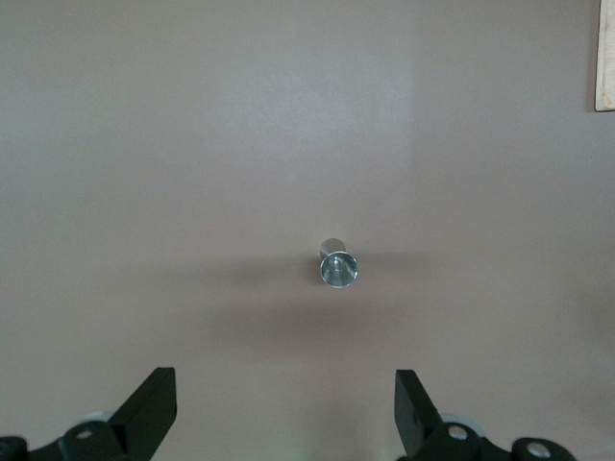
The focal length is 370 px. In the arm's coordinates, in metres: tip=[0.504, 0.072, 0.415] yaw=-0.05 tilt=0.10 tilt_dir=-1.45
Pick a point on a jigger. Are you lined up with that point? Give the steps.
Jigger: pixel (337, 264)
Where the gripper would land: (299, 223)
Offset right in the picture ≈ 0.049 m
Offset up in the picture ≈ -0.038 m
Picture right, in the arm's axes = (cos(yaw), sin(yaw)) = (cos(-0.05), sin(-0.05)) = (0.999, -0.050)
Picture up, in the arm's axes = (-sin(yaw), cos(yaw)) = (0.050, 0.999)
Move = offset right × picture right + offset up × picture up = 0.049 × (0.999, -0.050) + (-0.038) × (0.050, 0.999) = (0.047, -0.040) m
Goal = tip + move = (0.504, 0.072) + (0.047, -0.040) = (0.551, 0.032) m
Length of the move = √(0.047² + (-0.040)²) = 0.062 m
Lined up (within 0.02 m)? 0.062 ≥ 0.02, so no
